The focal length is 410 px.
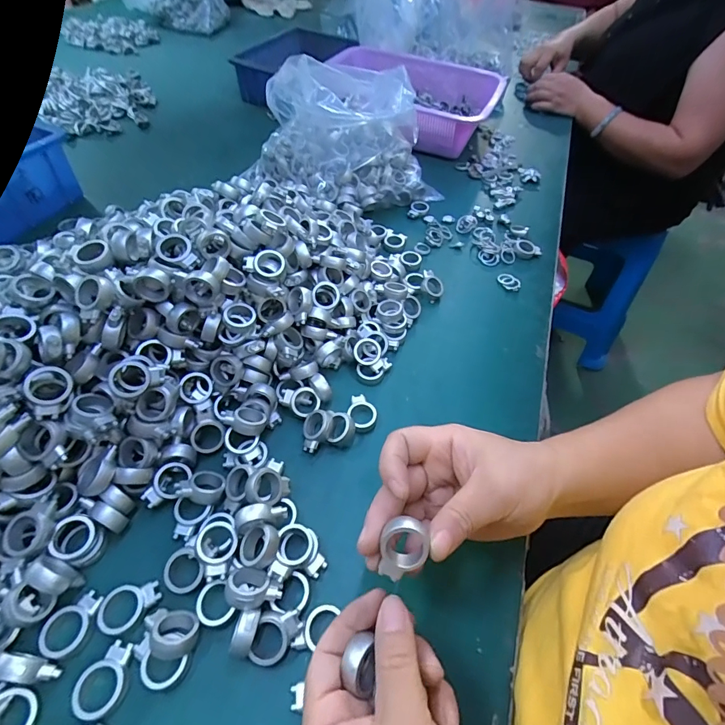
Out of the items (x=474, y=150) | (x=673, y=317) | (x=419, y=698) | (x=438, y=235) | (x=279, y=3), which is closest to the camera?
(x=419, y=698)

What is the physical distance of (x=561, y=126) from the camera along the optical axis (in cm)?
67.0

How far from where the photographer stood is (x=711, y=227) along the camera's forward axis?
1.39 metres

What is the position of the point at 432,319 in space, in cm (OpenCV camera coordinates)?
(7.9, -4.8, 44.2)

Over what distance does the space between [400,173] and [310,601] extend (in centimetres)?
49.2

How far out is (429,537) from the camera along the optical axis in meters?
0.23

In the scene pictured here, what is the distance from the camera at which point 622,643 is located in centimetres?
18.9

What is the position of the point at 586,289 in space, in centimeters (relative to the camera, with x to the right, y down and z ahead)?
(79.1, -25.8, 138.0)

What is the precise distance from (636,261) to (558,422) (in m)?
0.51

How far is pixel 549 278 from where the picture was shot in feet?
1.56

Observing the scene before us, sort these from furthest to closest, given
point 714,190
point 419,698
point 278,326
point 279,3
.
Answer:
point 279,3
point 714,190
point 278,326
point 419,698

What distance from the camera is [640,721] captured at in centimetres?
16.6

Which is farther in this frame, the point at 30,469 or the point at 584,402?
the point at 584,402

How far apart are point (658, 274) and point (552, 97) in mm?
832

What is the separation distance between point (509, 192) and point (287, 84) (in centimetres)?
33.4

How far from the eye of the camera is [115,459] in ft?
1.03

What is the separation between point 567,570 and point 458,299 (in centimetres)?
27.8

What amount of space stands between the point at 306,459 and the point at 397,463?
0.396 ft

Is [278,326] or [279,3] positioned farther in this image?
[279,3]

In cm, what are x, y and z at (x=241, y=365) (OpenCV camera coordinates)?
(-10.0, 0.0, 35.5)

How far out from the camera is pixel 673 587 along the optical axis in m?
0.18

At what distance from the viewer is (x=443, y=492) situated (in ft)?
0.88

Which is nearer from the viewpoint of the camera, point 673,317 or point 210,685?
point 210,685
